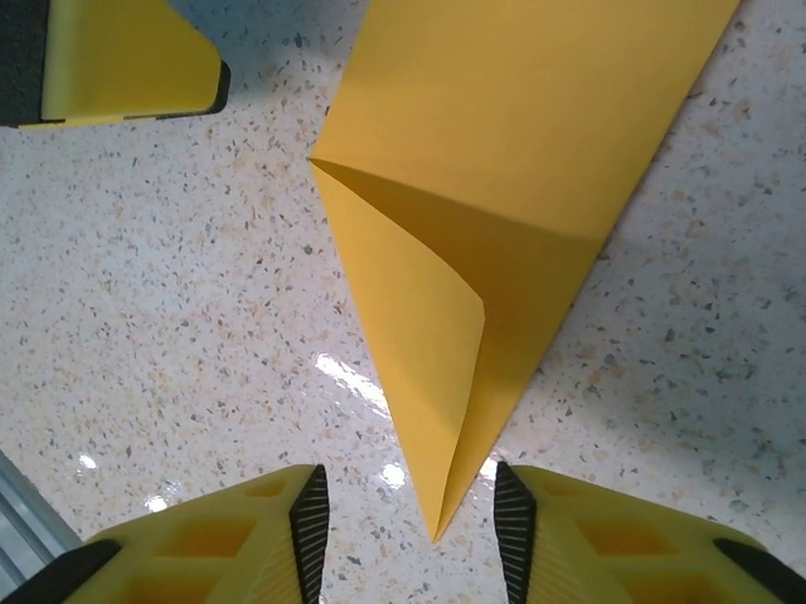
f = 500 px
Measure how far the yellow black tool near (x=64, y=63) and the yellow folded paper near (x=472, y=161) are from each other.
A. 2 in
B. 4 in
B
